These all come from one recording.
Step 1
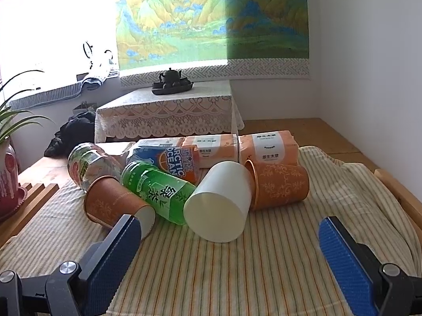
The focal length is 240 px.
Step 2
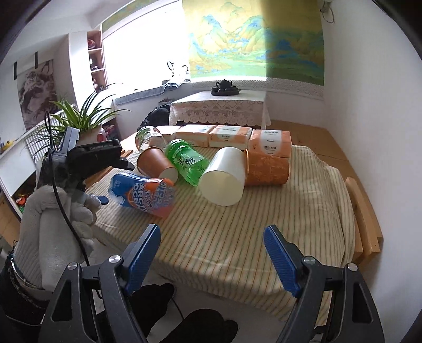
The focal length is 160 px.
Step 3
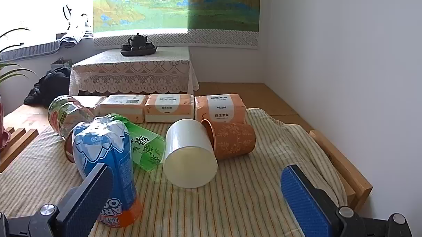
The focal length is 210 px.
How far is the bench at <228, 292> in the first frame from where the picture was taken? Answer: 219 mm
